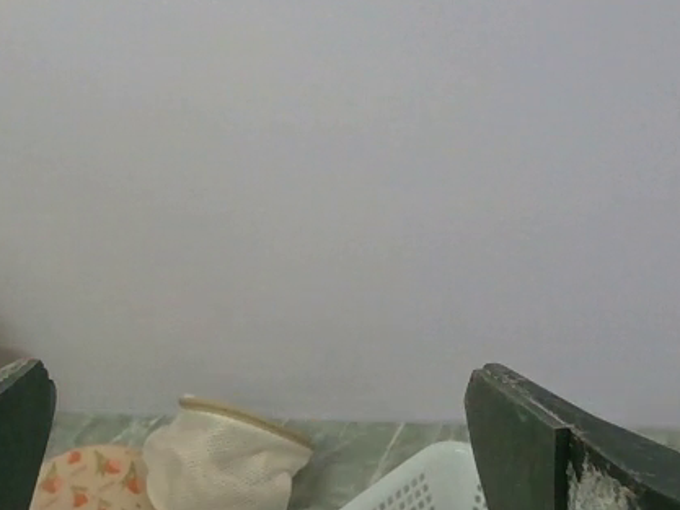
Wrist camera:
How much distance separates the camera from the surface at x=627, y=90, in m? 0.639 meters
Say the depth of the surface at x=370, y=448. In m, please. 0.845 meters
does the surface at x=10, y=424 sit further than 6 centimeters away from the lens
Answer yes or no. Yes
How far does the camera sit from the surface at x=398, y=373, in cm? 84.5 centimeters
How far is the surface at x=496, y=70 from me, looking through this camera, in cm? 64.7 centimeters
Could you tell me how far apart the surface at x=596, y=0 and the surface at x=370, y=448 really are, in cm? 53.1 centimeters
